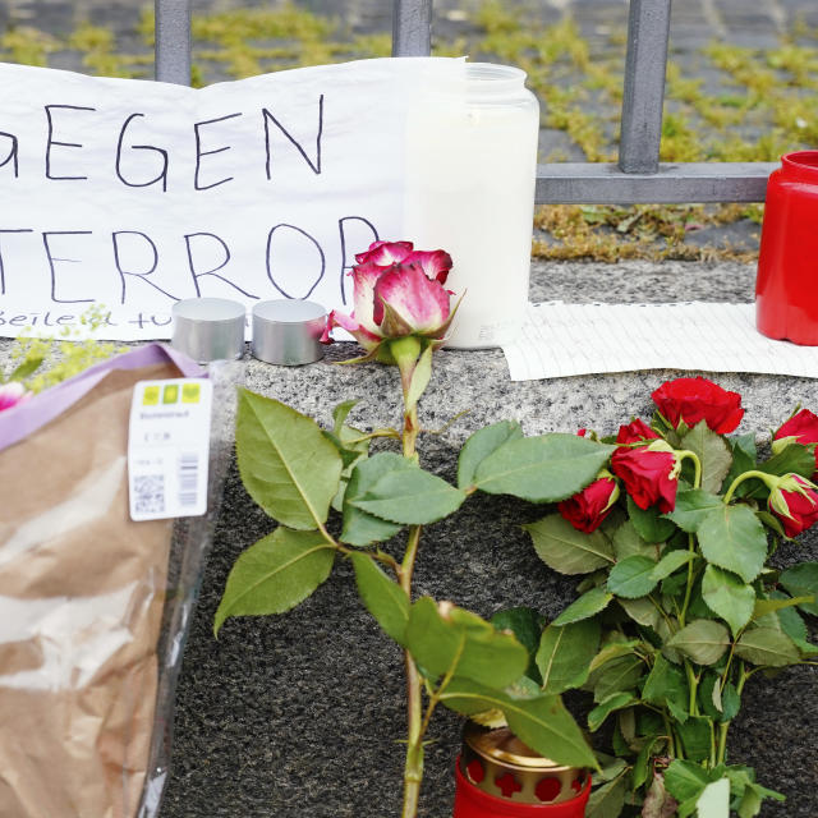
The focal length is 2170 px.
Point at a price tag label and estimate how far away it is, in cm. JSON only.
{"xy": [169, 449], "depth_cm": 95.8}
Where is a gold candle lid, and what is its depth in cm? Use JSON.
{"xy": [515, 768], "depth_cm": 106.4}
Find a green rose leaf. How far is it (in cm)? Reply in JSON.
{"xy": [527, 720], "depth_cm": 98.6}
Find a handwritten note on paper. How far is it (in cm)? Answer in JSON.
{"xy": [178, 188], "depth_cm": 125.7}
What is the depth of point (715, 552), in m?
1.085
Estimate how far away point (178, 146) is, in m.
1.253
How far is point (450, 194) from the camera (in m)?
1.166
